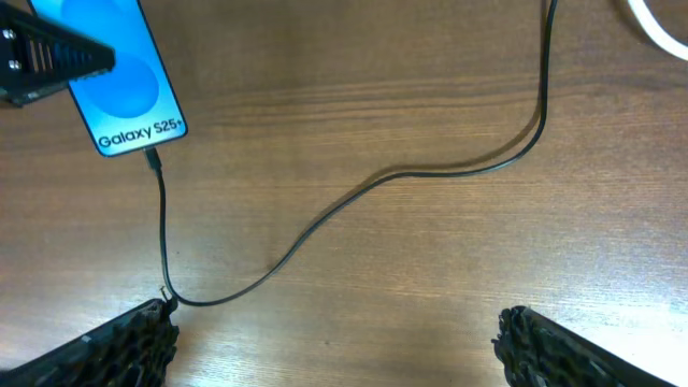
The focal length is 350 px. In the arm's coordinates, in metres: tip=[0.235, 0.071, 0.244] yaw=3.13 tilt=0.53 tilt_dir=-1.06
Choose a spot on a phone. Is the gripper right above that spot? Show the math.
Phone: at (125, 100)
Where the gripper would land: (415, 236)
Offset right in the picture ≈ -0.239 m
Offset up in the picture ≈ 0.121 m
Picture right, in the arm's axes = (cos(yaw), sin(yaw)) = (cos(3.13), sin(3.13)) = (-1.000, 0.012)
Picture up, in the arm's axes = (-sin(yaw), cos(yaw)) = (-0.012, -1.000)
Move = offset right · picture right + offset up · picture up = -0.239 · (-1.000, 0.012) + 0.121 · (-0.012, -1.000) = (0.238, -0.124) m
New position = tip + move = (0.235, 0.071) + (0.238, -0.124) = (0.473, -0.053) m
Distance to move = √(0.238² + (-0.124)²) = 0.268 m
Lined up (within 0.02 m)? 0.268 ≥ 0.02, so no
